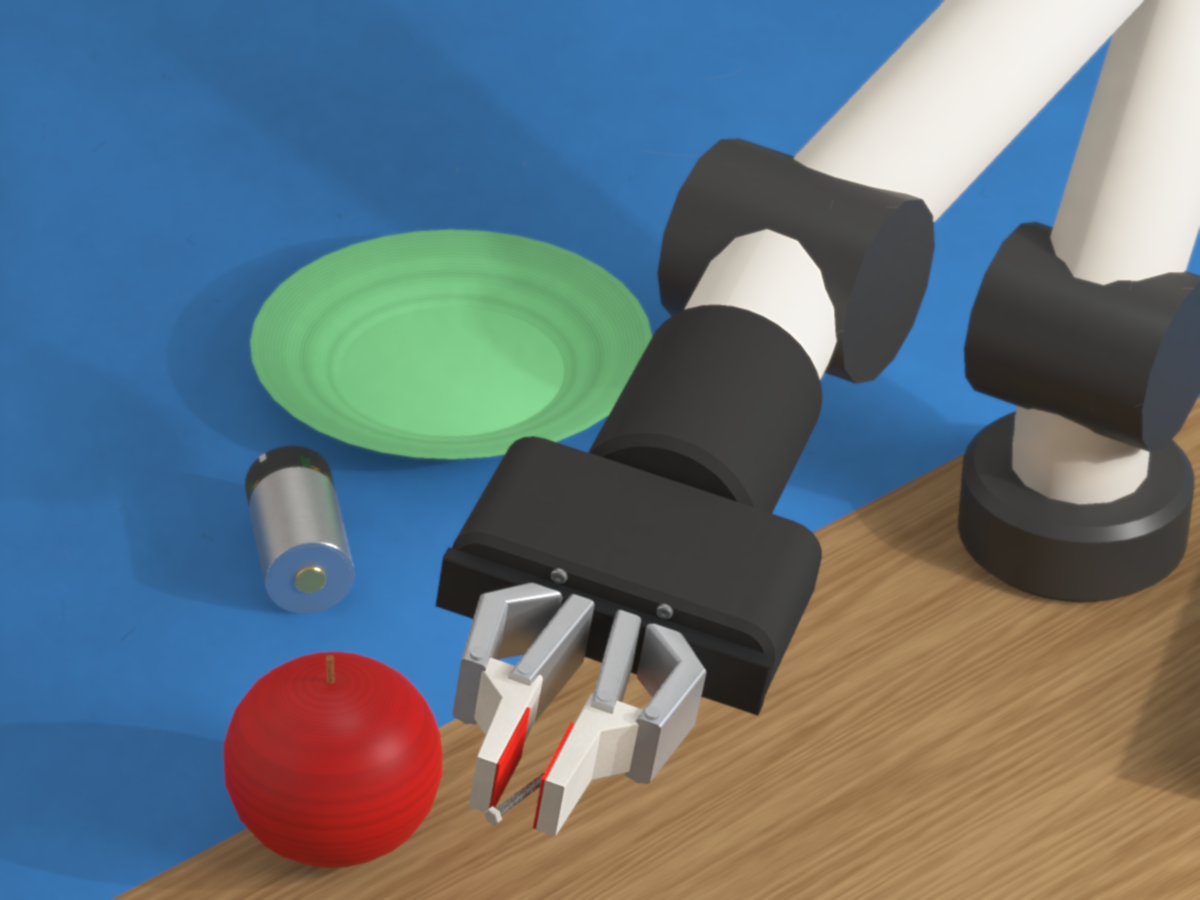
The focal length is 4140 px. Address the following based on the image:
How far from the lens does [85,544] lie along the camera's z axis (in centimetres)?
155.4

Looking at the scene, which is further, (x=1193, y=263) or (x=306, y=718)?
(x=1193, y=263)

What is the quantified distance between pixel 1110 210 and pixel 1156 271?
0.091ft

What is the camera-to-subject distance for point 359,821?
1372mm

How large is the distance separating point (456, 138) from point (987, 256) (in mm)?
239

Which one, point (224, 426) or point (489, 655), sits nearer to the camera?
point (489, 655)

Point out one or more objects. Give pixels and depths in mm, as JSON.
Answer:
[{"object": "plate", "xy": [449, 343], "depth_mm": 1657}, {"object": "battery", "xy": [299, 530], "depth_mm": 1508}]

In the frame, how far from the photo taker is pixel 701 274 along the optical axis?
1.394 metres

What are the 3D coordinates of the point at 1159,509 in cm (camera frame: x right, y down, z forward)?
(20.6, 2.2, 152.2)

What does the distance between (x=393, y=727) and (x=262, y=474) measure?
0.194m

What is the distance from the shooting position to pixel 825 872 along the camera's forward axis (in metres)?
1.412

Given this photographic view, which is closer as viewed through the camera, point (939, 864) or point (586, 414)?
point (939, 864)

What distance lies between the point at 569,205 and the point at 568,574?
1.690ft

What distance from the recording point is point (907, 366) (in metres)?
1.655

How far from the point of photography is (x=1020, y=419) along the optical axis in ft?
5.004

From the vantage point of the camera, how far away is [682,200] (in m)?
1.395

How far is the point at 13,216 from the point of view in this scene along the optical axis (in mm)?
1734

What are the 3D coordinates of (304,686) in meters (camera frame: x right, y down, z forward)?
(-0.099, 0.079, 1.381)
